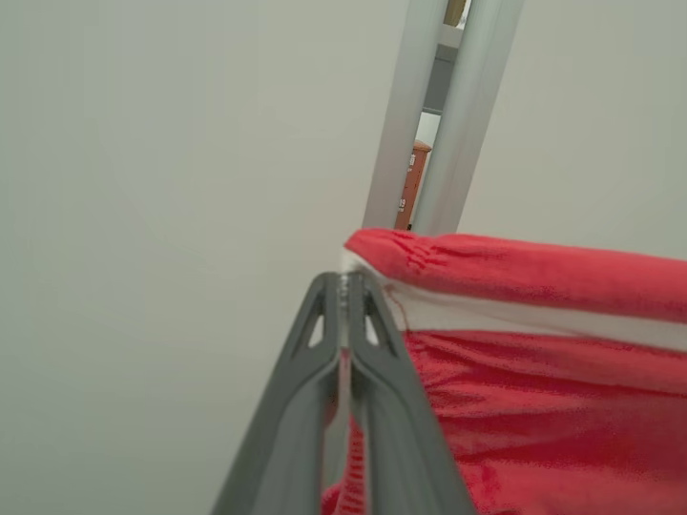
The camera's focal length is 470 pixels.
[request] Let me know whether the spot at (207,266) is farther from the camera than 80cm.
[reply] no
[request] Is it more than 80cm from the camera to the spot at (210,269)?
[reply] no
[request] Could you tell me how far apart the spot at (565,132) and the spot at (210,422) really are?
[reply] 41.9cm
[request] Give me the depth of the spot at (192,299).
[reply] 40.3cm
[request] i need the depth for the spot at (565,132)
[reply] 40.0cm
[request] hey which is further back, the spot at (599,28) or the spot at (210,422)
[reply] the spot at (210,422)
[request] what depth is the spot at (411,159) at
[reply] 39.6cm
